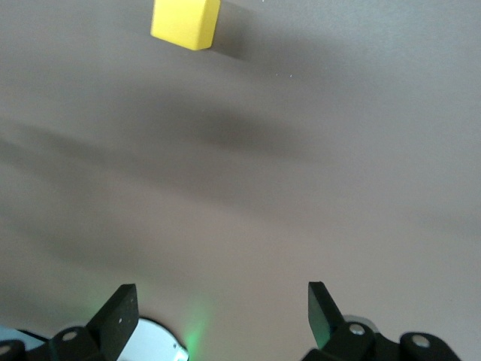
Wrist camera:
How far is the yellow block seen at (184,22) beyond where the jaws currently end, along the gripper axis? 5.7 inches
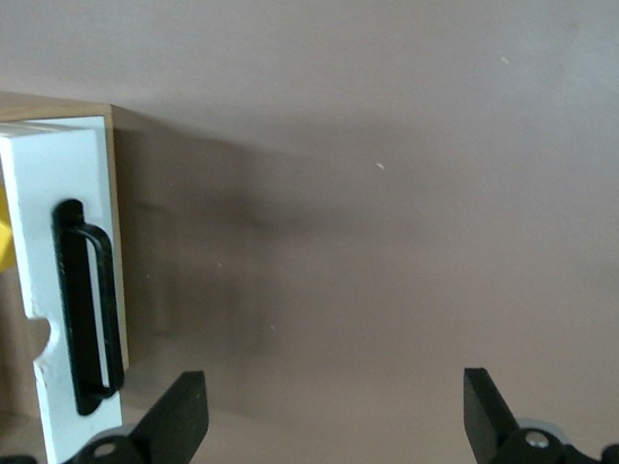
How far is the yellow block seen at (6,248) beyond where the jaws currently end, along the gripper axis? 8.1 inches
